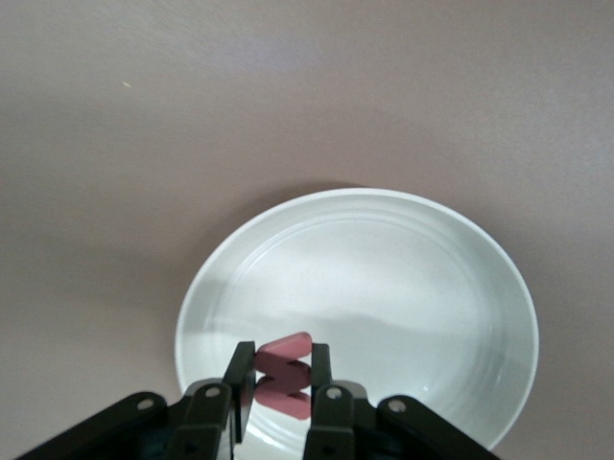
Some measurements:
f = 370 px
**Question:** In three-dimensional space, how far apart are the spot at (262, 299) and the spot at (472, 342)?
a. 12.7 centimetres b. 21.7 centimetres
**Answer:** a. 12.7 centimetres

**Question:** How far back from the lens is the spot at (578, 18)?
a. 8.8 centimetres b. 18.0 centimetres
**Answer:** b. 18.0 centimetres

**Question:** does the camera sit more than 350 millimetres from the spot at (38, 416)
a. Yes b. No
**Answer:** b. No

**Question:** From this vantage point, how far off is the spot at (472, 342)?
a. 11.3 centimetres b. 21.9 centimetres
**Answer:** b. 21.9 centimetres

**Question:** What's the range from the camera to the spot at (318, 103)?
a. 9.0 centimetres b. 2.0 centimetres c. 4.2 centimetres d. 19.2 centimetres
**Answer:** d. 19.2 centimetres

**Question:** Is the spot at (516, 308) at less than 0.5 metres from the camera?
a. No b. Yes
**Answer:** b. Yes

